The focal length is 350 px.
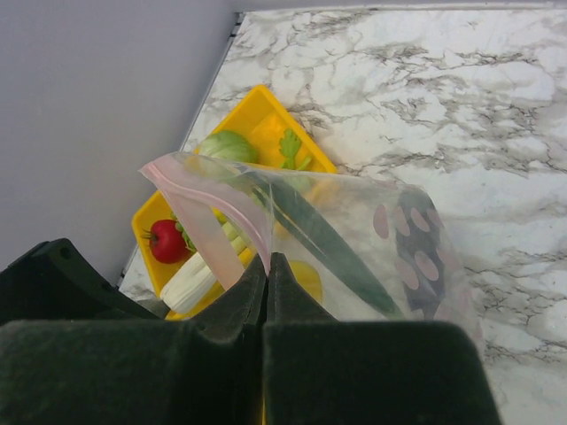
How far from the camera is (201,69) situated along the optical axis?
0.799m

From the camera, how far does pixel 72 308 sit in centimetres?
20.6

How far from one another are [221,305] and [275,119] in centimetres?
58.9

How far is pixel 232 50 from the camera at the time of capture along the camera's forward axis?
0.765 metres

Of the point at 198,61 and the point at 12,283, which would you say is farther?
the point at 198,61

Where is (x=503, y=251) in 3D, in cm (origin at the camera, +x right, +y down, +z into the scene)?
(25.8, 4.3, 40.9)

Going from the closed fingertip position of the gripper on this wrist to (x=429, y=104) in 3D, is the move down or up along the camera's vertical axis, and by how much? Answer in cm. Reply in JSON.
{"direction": "up", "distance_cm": 17.9}

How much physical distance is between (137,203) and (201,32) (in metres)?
0.409

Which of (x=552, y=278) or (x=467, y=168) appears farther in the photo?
(x=467, y=168)

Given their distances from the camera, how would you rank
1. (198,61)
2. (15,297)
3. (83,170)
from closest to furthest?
1. (15,297)
2. (83,170)
3. (198,61)

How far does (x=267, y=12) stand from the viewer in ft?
2.428

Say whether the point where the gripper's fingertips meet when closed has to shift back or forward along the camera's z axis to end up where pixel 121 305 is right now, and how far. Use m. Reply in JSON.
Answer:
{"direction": "forward", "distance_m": 0.066}

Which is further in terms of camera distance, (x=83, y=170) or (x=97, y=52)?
(x=83, y=170)

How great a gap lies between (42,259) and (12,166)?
514 millimetres

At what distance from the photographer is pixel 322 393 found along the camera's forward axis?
3.0cm

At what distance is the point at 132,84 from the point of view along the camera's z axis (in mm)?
692

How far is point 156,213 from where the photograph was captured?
27.18 inches

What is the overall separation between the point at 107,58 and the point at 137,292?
1.513ft

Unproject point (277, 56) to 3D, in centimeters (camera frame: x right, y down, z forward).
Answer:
(-1.6, -31.4, 68.7)

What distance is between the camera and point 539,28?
453mm

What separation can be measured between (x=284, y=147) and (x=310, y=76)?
0.471ft

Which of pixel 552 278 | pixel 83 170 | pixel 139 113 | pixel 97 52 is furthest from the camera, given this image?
pixel 139 113

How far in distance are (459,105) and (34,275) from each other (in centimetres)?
51.3

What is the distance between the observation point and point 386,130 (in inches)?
20.73

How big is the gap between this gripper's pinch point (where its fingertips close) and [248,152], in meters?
0.456

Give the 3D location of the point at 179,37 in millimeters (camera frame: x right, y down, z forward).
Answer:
(-227, -378, 737)

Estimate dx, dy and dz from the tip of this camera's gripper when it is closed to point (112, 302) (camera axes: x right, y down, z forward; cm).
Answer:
(-10.0, 3.4, 6.2)
